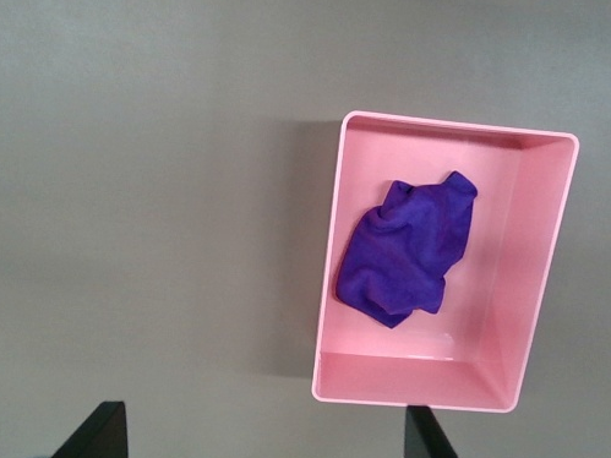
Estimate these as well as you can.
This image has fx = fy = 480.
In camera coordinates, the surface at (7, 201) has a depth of 57 cm.
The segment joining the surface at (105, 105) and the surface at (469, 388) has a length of 55 cm.
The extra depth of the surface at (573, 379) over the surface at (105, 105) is 10 cm.
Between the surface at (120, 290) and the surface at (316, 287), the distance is 25 cm.
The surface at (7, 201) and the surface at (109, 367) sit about 25 cm from each other.
